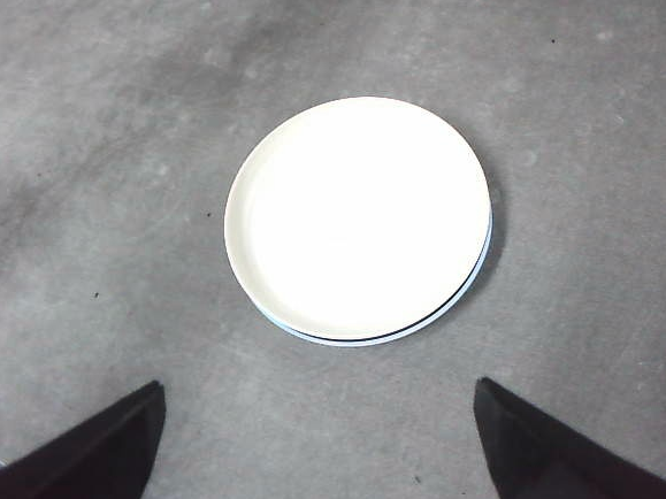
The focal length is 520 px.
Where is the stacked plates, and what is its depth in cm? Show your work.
Location: (357, 216)
Edges: (229, 258), (487, 185)
Apparent size = √((487 - 229)² + (258 - 185)²) = 268 px
Actual size ≈ 20.8 cm
Distance from the camera = focal length × actual size / apparent size = 520 × 20.8 / 268 = 40.4 cm
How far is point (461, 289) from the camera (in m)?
0.364
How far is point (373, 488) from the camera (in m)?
0.338
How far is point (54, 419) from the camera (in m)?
0.419
